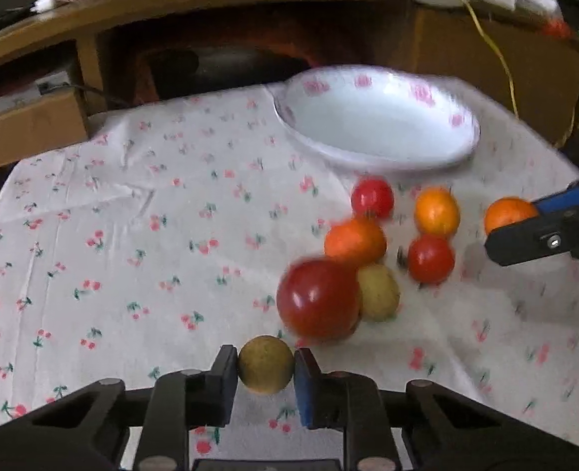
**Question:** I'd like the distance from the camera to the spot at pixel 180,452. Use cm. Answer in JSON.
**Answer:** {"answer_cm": 6.0}

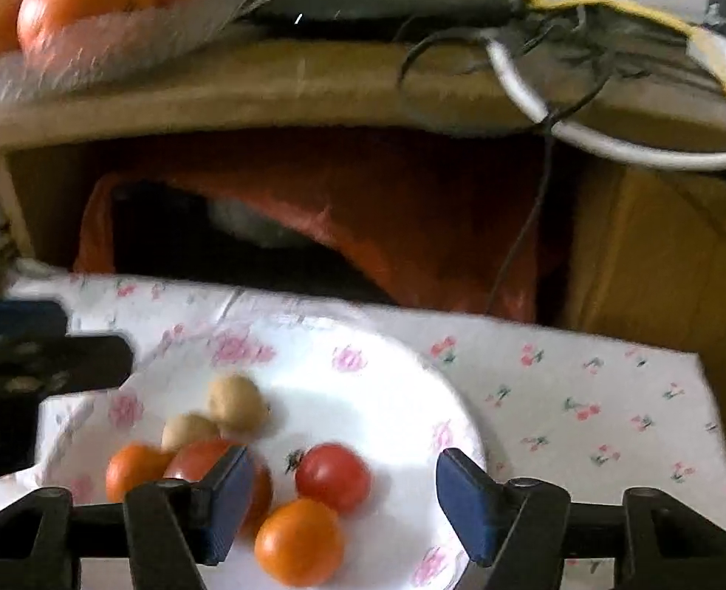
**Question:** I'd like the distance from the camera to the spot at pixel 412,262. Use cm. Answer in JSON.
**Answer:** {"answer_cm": 36.8}

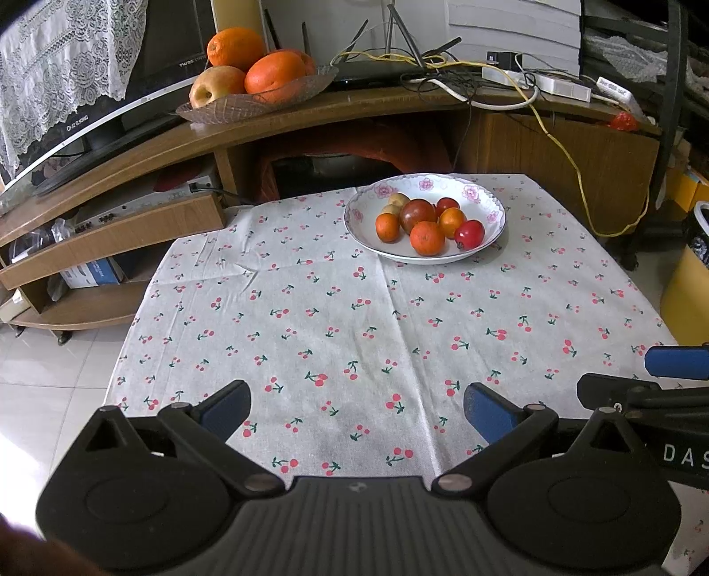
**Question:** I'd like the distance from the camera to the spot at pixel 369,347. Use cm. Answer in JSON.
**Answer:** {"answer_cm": 27.9}

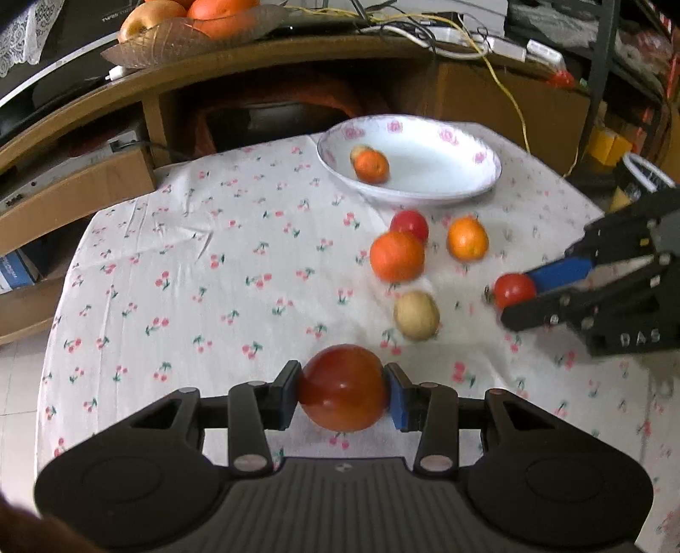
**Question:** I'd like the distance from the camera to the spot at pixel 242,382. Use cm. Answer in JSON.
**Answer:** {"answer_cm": 16.7}

